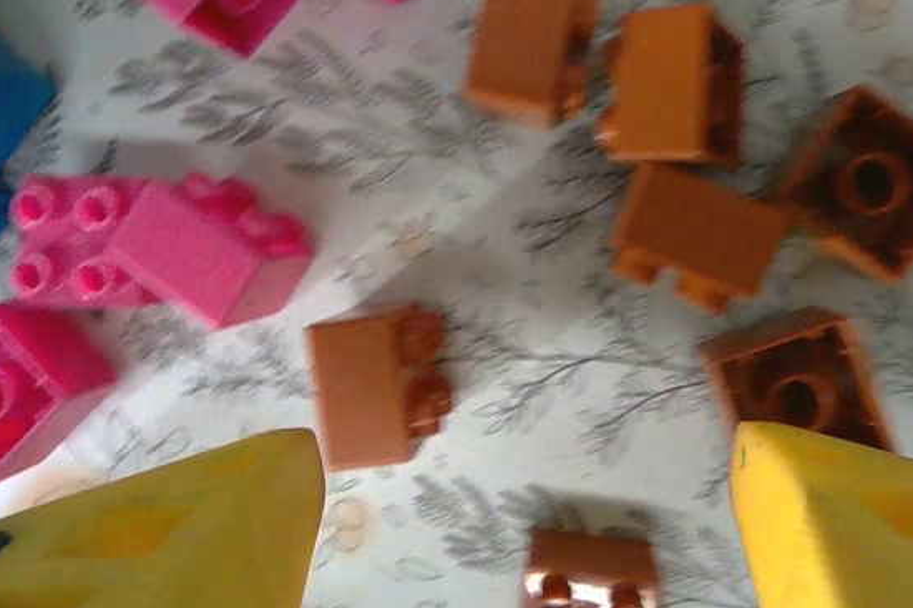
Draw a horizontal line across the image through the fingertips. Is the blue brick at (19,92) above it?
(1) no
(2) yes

(2)

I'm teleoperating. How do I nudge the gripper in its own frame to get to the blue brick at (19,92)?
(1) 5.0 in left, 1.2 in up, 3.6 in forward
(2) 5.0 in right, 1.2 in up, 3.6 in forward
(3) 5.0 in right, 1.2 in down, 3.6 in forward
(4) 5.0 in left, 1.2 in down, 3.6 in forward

(1)

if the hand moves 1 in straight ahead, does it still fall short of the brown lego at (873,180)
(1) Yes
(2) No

(1)

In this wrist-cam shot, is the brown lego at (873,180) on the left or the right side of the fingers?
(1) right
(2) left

(1)

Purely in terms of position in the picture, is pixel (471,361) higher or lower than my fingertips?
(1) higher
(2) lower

(1)

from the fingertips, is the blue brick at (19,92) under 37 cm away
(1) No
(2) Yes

(2)

